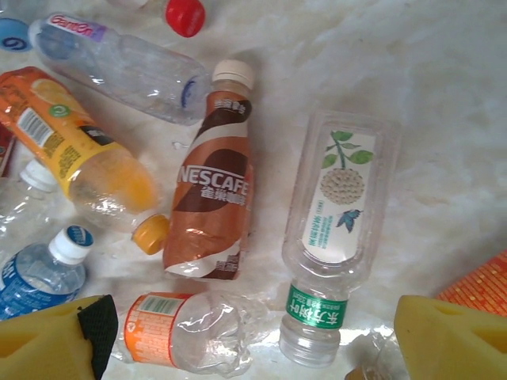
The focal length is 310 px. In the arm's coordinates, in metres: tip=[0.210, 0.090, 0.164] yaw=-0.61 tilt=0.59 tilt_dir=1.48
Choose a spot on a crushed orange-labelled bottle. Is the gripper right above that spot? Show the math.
Crushed orange-labelled bottle: at (179, 336)
Spot straight below the gripper: (307, 259)
Error right in the image ~ -0.088 m
Error up in the image ~ -0.056 m
Image right, in the arm's axes = (cos(yaw), sin(yaw)) = (cos(-0.61), sin(-0.61)) = (0.820, -0.573)
Image up, in the arm's axes = (-sin(yaw), cos(yaw)) = (0.573, 0.820)
Move = error right * image right + error up * image up = -0.088 * (0.820, -0.573) + (-0.056) * (0.573, 0.820) = (-0.104, 0.005) m
Target = tip + move = (0.210, 0.090) + (-0.104, 0.005) = (0.106, 0.095) m
Distance to move = sqrt((-0.104)**2 + 0.005**2) = 0.104 m
Lined up (within 0.02 m)? 0.104 >= 0.02, so no
